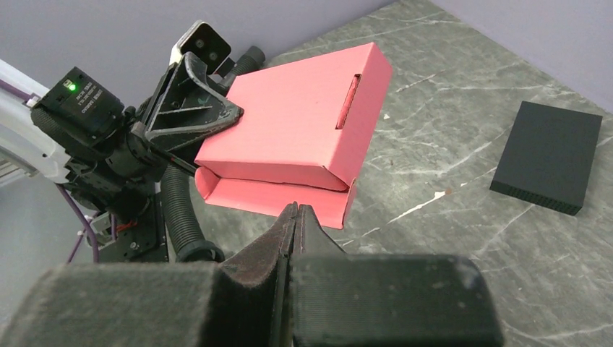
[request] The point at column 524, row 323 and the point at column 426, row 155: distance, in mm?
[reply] Around 254 mm.
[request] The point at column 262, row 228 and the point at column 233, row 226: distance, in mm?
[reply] Around 53 mm.
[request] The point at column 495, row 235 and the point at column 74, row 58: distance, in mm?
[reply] Around 804 mm.
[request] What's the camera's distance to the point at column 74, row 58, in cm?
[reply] Around 61.8 cm.
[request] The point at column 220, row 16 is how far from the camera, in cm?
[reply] Around 66.8 cm.
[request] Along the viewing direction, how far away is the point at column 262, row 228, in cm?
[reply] Around 49.3 cm.
